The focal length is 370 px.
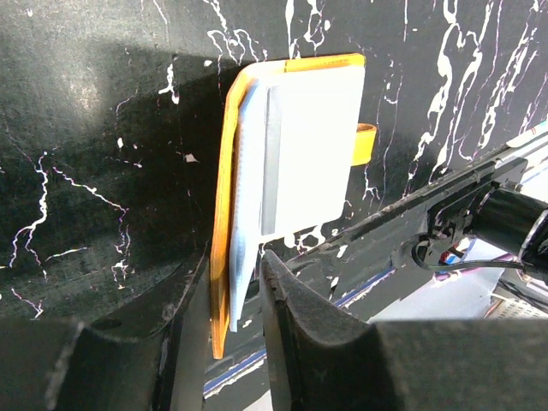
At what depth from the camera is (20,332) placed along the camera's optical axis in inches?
1.21

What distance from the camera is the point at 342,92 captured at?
184 mm

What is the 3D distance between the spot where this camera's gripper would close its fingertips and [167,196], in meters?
0.047

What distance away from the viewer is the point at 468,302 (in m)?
0.635

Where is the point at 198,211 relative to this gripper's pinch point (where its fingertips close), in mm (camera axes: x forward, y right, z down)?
(39, -23, -16)

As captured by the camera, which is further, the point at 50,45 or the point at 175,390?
the point at 50,45

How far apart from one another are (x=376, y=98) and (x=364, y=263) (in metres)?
0.152

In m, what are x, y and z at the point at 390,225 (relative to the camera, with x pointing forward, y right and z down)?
(0.335, 0.101, 0.018)

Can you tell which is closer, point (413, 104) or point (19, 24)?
point (19, 24)

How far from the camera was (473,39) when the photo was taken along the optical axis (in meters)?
0.291

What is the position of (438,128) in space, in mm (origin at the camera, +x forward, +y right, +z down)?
(313, 133, -63)

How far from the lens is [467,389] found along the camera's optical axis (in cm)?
3.1

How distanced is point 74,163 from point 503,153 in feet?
1.461

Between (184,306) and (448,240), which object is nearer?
(184,306)

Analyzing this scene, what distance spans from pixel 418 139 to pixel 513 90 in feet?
0.505

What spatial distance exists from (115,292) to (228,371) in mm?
131

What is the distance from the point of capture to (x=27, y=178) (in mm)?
128

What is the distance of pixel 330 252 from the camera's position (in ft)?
0.954

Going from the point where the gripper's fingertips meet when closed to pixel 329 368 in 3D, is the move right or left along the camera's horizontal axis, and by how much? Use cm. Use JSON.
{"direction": "right", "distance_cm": 2.3}

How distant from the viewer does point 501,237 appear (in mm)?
406

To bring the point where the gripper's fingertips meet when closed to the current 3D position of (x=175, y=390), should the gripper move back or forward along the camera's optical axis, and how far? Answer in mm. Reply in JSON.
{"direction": "back", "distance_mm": 79}

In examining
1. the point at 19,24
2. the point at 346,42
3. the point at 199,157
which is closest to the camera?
the point at 19,24

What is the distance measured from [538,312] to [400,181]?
57.2cm

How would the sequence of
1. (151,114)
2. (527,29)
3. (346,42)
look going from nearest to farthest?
(151,114), (346,42), (527,29)

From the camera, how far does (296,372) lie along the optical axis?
0.199ft

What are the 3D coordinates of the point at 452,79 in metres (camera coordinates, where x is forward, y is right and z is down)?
(0.295, 0.135, -0.096)

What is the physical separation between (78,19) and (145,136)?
49mm
